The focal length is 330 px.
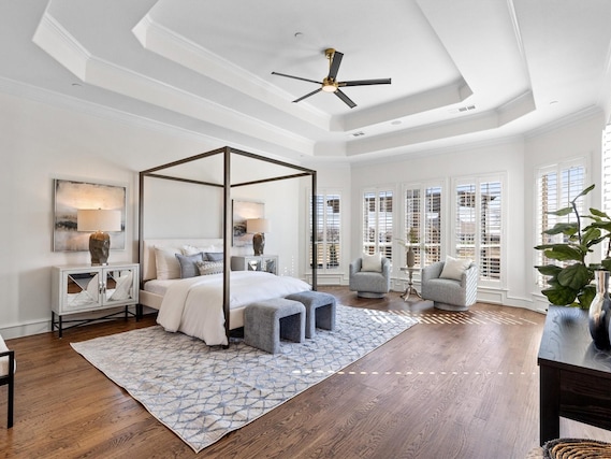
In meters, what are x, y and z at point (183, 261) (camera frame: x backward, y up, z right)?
(-4.85, -0.47, -1.80)

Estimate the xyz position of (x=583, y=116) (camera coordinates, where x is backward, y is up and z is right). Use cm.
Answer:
(-488, 164, 403)

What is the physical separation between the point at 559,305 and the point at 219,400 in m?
2.52

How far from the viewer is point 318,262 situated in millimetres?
7892

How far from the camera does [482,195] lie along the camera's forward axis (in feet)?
20.8

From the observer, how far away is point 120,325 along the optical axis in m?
4.49

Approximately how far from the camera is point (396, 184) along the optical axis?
741cm

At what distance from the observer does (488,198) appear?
247 inches

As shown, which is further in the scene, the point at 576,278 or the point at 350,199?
the point at 350,199

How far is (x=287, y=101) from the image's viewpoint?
5.29 m

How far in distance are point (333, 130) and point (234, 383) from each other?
4920 millimetres

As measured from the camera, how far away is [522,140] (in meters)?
5.95

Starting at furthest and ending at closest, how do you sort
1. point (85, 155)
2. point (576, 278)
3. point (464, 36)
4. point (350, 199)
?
point (350, 199), point (85, 155), point (464, 36), point (576, 278)

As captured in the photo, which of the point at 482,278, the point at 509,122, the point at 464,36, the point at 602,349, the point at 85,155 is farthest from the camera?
the point at 482,278

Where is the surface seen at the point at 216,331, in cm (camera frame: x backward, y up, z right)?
(-356, -110, -96)

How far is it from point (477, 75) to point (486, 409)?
12.6ft

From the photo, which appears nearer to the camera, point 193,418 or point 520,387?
point 193,418

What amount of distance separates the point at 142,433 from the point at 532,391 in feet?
9.88

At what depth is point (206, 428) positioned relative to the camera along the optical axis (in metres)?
2.19

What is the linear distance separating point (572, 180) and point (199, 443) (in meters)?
5.94

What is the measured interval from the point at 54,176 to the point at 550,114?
6.93m

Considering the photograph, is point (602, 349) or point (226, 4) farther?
point (226, 4)

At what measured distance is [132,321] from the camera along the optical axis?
467 cm
